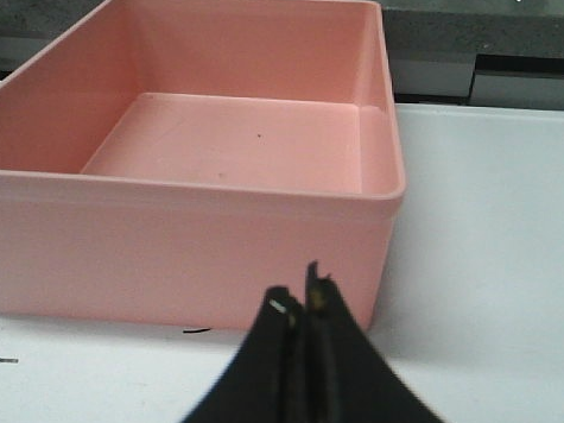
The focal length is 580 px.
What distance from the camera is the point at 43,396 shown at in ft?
0.99

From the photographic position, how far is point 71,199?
0.914ft

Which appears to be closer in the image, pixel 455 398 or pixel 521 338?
pixel 455 398

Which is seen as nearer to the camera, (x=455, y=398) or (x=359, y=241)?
(x=359, y=241)

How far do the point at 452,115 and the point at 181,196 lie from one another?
1.185 feet

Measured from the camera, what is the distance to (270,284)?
30.5 centimetres

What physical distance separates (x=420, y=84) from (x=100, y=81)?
1.004 ft

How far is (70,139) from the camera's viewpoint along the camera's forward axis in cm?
44.1

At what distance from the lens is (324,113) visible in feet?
1.80

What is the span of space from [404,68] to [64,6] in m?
0.33

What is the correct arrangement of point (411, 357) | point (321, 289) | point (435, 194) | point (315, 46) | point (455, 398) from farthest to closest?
point (315, 46)
point (435, 194)
point (411, 357)
point (455, 398)
point (321, 289)

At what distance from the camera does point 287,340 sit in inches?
3.66

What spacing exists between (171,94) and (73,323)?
0.30m

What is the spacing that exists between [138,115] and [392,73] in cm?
25.1

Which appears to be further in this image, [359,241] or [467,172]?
[467,172]

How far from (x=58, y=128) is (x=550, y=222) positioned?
36.0 cm

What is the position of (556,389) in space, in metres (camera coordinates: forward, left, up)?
(0.307, -0.141, -0.090)

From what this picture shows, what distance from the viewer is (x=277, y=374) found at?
0.08m

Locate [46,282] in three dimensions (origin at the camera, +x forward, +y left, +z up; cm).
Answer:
(31.8, 12.5, -3.7)

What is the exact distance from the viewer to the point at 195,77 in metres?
0.56

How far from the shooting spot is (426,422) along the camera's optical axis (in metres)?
0.07

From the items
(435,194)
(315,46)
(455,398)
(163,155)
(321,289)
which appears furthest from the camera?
(315,46)

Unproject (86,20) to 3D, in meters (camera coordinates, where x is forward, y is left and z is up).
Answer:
(0.457, 0.155, 0.150)
